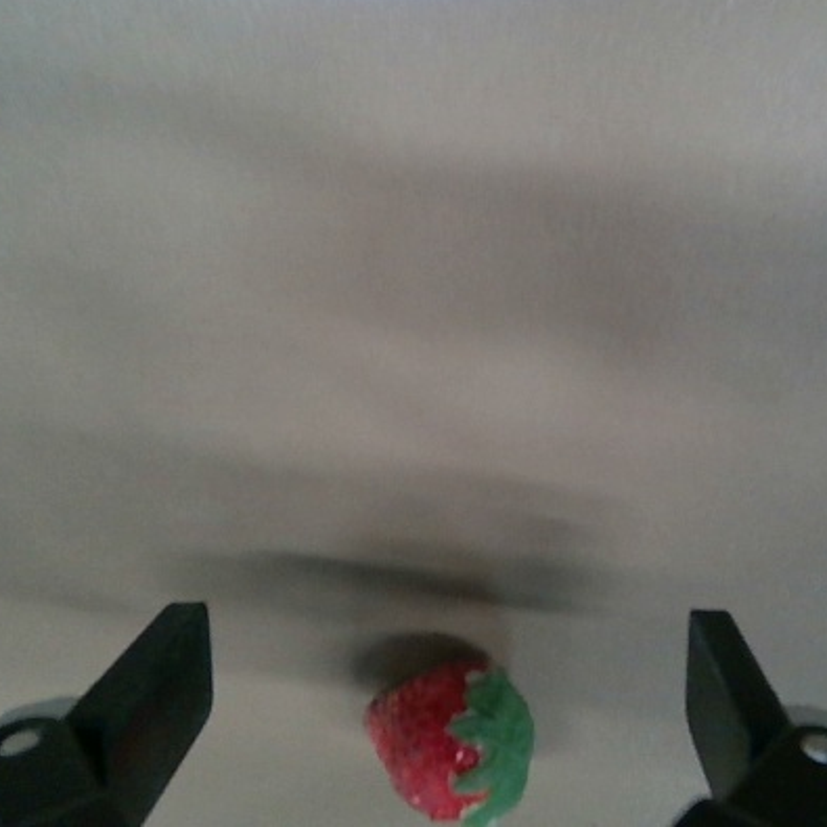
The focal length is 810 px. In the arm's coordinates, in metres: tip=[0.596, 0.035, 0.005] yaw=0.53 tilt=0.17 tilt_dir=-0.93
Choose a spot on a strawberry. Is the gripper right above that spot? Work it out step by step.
Strawberry: at (451, 731)
Going straight down, the gripper lands at: (457, 599)
Gap right in the image ≈ -0.001 m
Gap up in the image ≈ -0.014 m
Image right, in the arm's axes = (cos(yaw), sin(yaw)) = (cos(0.53), sin(0.53)) = (0.863, 0.506)
Image up, in the arm's axes = (-sin(yaw), cos(yaw)) = (-0.506, 0.863)
Move = gap right × image right + gap up × image up = -0.001 × (0.863, 0.506) + (-0.014) × (-0.506, 0.863) = (0.006, -0.013) m
Target = tip + move = (0.596, 0.035) + (0.006, -0.013) = (0.602, 0.022) m
Length of the move = √(0.006² + (-0.013)²) = 0.014 m
Lined up (within 0.02 m)? 0.014 < 0.02, so yes
